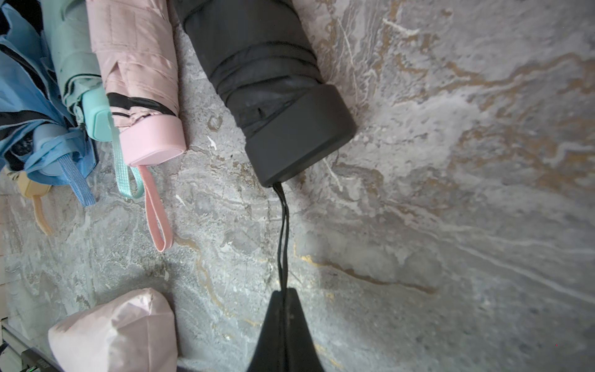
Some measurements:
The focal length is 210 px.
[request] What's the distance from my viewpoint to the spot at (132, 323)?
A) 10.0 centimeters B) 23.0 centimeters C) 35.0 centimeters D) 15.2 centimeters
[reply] D
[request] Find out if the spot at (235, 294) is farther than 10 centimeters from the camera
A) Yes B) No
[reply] A
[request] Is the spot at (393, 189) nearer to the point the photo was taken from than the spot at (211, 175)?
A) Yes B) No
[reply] A
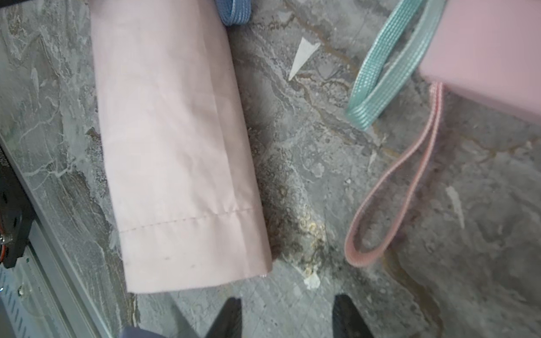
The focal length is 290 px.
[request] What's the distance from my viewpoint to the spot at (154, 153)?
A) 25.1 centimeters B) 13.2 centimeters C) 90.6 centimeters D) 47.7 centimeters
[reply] B
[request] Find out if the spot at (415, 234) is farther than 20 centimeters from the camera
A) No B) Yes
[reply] A
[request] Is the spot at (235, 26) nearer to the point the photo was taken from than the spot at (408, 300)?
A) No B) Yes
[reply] A
